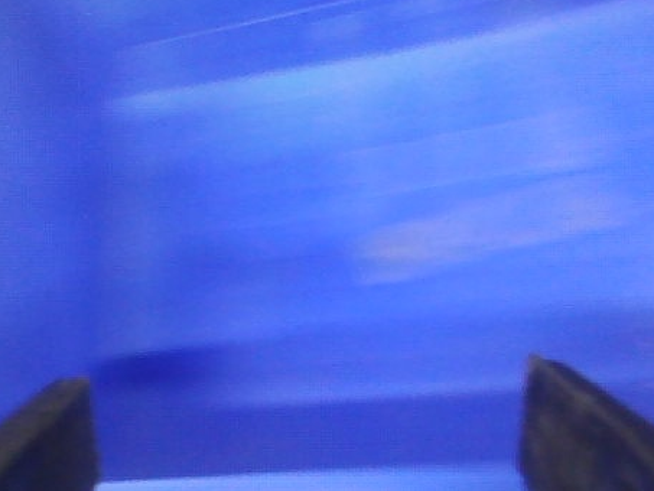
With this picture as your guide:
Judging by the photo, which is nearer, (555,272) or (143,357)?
(555,272)

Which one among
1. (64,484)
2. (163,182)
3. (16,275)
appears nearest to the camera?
(64,484)

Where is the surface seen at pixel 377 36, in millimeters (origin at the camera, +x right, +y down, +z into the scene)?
(30, -123, 416)

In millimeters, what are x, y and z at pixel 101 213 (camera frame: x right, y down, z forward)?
(-124, -18, 385)

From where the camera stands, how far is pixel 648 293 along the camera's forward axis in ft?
1.091

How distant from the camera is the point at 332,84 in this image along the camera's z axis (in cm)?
41.6

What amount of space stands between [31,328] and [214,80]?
19.5cm

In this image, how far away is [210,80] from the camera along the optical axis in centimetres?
43.9

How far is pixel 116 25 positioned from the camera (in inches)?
17.07

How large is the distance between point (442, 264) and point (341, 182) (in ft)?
0.248

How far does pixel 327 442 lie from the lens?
34.9 centimetres

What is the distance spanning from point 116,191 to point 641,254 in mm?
279

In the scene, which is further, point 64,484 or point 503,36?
point 503,36

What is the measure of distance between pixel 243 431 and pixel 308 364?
47mm

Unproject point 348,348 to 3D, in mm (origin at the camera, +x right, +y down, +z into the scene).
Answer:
(11, 53, 366)

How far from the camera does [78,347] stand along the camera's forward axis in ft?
1.156

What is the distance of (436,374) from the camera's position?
1.134 feet

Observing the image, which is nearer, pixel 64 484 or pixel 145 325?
pixel 64 484

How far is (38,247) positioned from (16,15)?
0.115m

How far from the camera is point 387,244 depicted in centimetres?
38.2

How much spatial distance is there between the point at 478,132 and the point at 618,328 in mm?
123

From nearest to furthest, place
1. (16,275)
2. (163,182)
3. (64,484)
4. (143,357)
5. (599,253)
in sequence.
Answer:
(64,484) → (16,275) → (599,253) → (143,357) → (163,182)

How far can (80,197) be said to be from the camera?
36.8 cm
